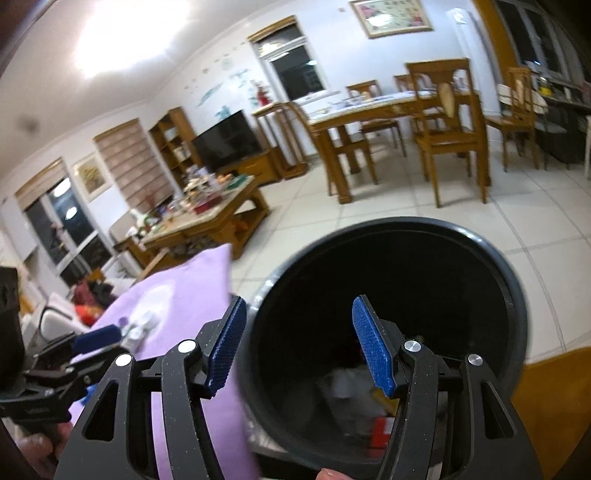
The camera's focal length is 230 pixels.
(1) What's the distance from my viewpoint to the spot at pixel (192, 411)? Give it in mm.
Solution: 47 mm, roughly.
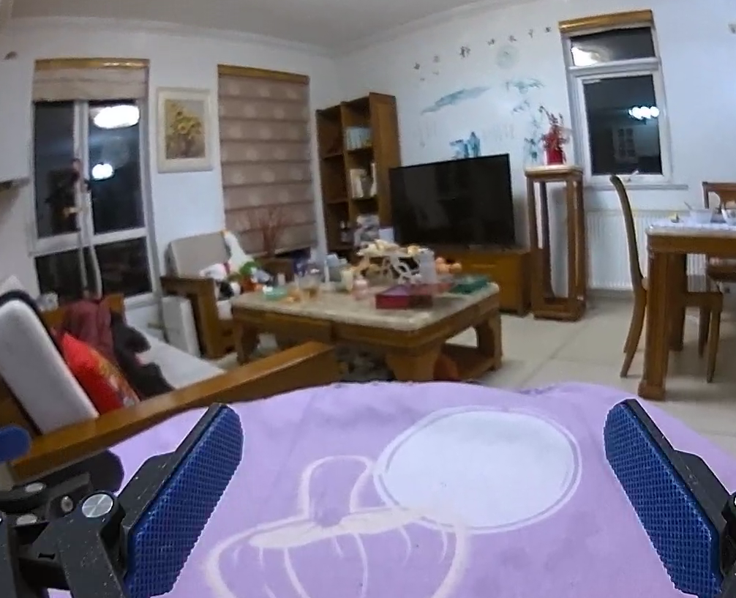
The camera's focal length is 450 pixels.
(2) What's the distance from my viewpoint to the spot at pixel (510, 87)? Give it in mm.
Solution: 3416 mm, roughly.
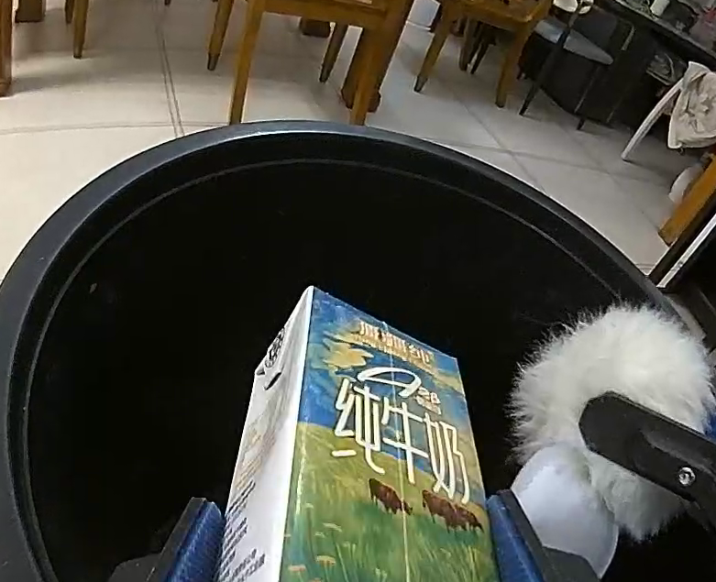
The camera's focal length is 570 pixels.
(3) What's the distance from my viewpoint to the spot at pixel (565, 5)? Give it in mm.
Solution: 2212 mm, roughly.
